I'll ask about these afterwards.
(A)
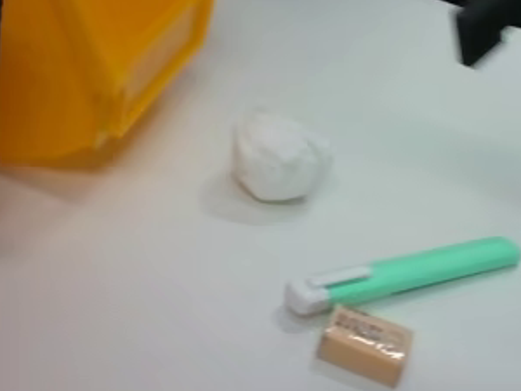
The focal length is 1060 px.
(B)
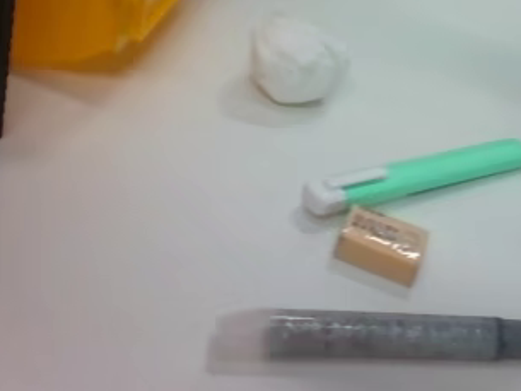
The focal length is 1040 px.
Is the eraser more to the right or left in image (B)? Right.
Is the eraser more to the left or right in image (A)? Right.
